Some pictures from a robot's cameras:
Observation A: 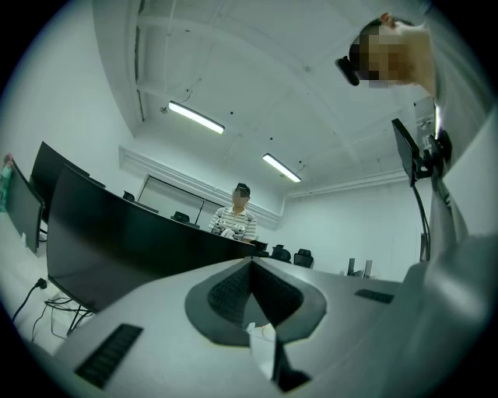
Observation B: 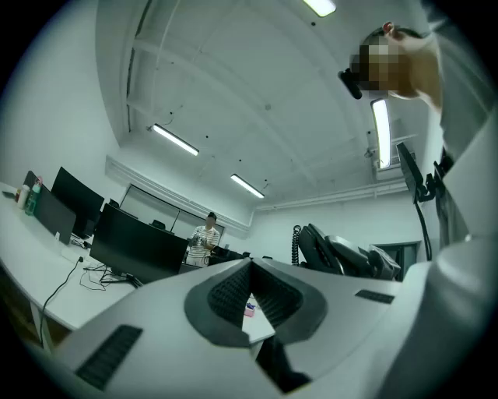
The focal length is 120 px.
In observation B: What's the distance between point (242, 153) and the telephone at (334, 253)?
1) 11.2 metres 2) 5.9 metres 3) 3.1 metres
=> 3
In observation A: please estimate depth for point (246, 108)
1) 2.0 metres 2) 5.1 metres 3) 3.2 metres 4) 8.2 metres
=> 1
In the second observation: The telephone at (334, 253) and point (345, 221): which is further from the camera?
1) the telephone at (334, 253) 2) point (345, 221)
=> 2
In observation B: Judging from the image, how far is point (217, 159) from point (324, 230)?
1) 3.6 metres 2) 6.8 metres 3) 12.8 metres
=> 1
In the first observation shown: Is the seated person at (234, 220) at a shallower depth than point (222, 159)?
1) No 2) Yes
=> 2
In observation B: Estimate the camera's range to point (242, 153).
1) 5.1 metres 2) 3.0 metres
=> 2
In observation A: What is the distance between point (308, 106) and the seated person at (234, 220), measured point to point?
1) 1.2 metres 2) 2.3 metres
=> 2
